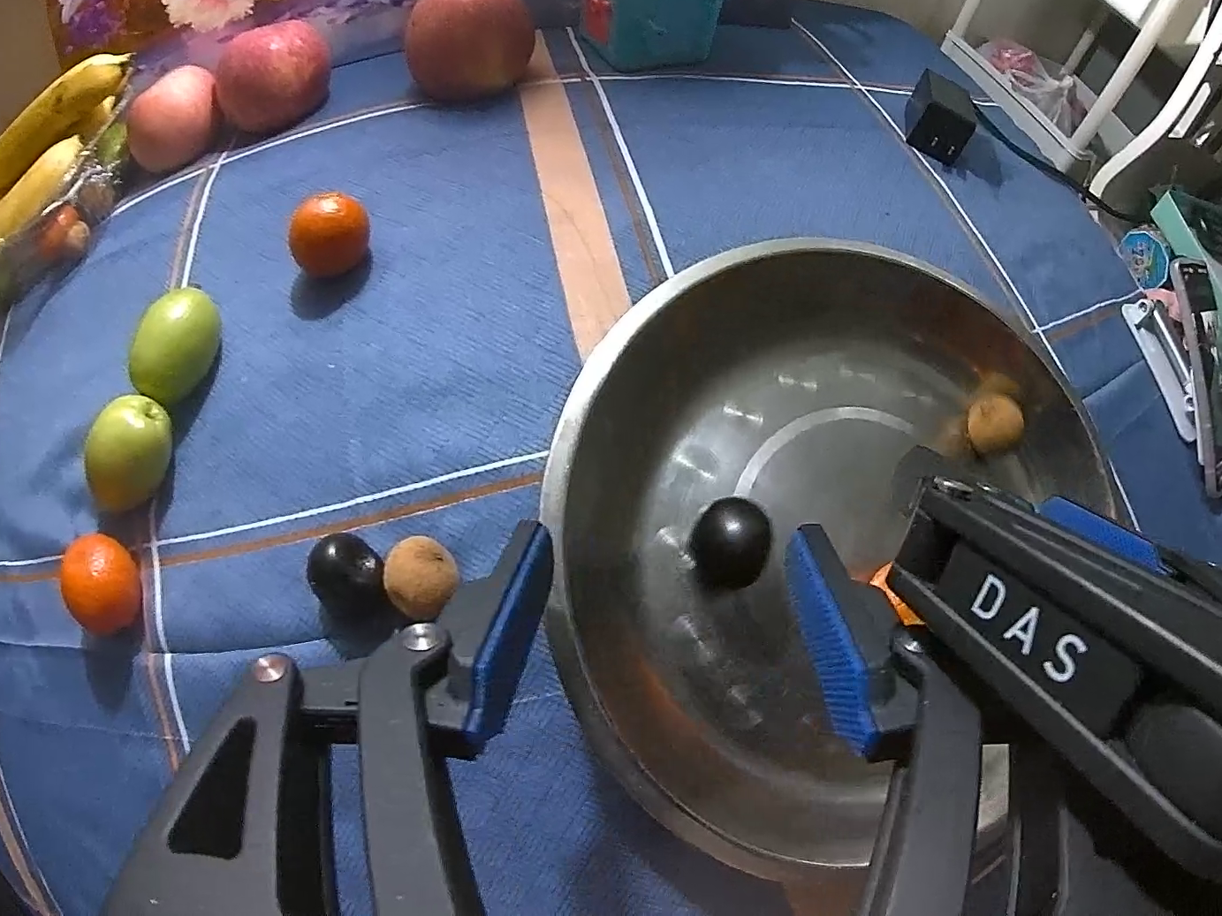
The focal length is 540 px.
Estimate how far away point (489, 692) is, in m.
0.071
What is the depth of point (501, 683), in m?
0.076
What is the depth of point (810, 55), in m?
0.348
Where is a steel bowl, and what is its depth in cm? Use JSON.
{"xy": [603, 378], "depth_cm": 15.9}
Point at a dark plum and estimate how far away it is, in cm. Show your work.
Location: (731, 543)
Endpoints: (690, 556), (772, 531)
Size in pixels = √((772 − 690)² + (556 − 531)²) = 86 px
Actual size ≈ 2.7 cm
Depth = focal length × actual size / size in pixels = 540 × 2.7 / 86 = 17.0 cm
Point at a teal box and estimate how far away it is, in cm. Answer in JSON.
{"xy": [651, 3], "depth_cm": 25.5}
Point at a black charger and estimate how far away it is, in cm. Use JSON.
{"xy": [940, 117], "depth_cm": 28.2}
